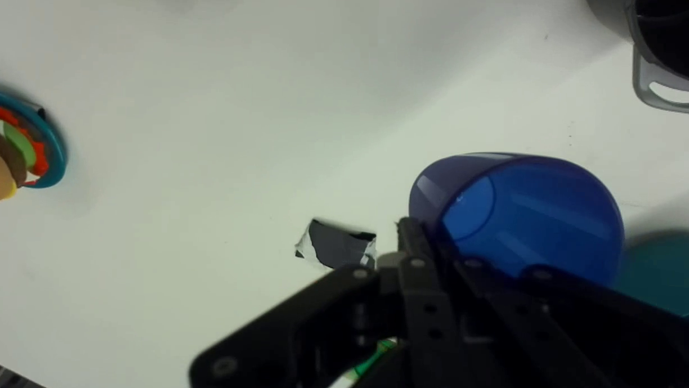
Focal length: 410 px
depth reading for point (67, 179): 399 millimeters
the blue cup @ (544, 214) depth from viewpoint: 179 millimeters
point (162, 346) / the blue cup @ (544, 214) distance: 556 millimeters
